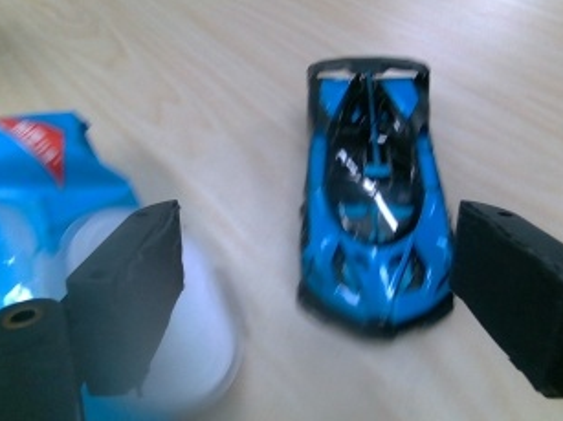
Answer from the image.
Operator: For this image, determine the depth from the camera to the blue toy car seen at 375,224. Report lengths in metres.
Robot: Approximately 0.171 m
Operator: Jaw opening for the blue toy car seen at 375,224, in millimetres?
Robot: Approximately 61 mm
